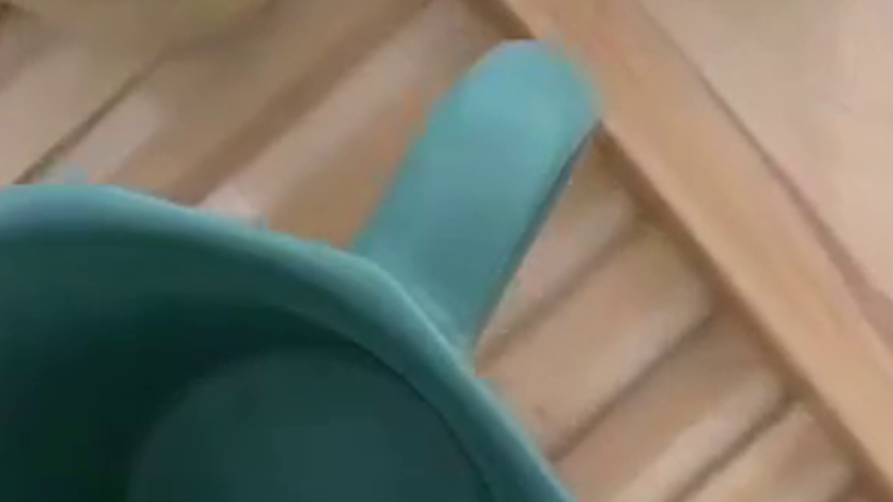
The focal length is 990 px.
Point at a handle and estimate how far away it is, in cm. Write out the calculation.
Location: (491, 158)
Endpoints: (415, 146), (544, 219)
Size in pixels = √((544 - 415)² + (219 - 146)²) = 148 px
Actual size ≈ 1.5 cm
Depth = focal length · actual size / size in pixels = 990 · 1.5 / 148 = 10.0 cm
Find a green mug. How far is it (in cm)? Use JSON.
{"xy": [83, 464], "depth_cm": 14.7}
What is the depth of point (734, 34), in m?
0.22
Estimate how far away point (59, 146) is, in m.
0.20
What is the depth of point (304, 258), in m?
0.08
